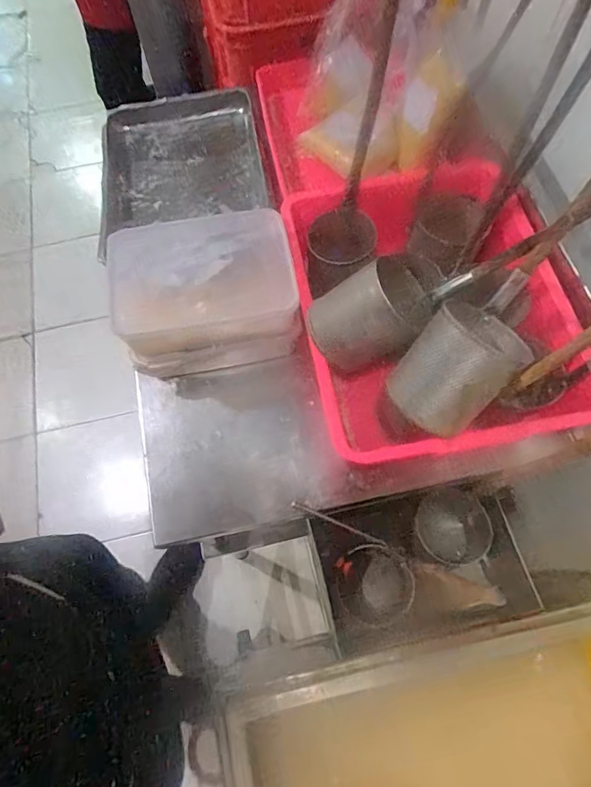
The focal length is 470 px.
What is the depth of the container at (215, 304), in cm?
67.0
